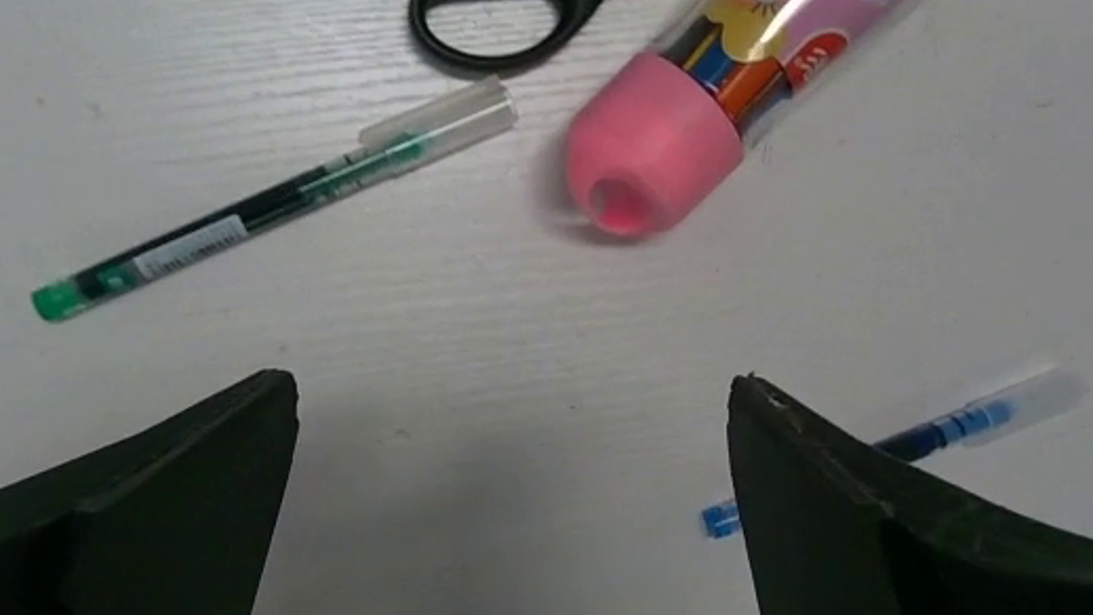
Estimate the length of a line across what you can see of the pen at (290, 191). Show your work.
True size ≈ 14.1 cm
Endpoints: (32, 302), (508, 98)
Apparent size = √((508 − 32)² + (302 − 98)²) = 518 px
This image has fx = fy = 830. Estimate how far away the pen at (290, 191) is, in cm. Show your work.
Depth = focal length × true size / apparent size = 830 × 14.1 / 518 = 22.6 cm
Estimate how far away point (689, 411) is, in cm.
26.5
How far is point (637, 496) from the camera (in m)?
0.264
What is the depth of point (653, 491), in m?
0.265
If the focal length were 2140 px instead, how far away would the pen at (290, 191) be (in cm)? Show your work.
Depth = focal length × true size / apparent size = 2140 × 14.1 / 518 = 58.3 cm
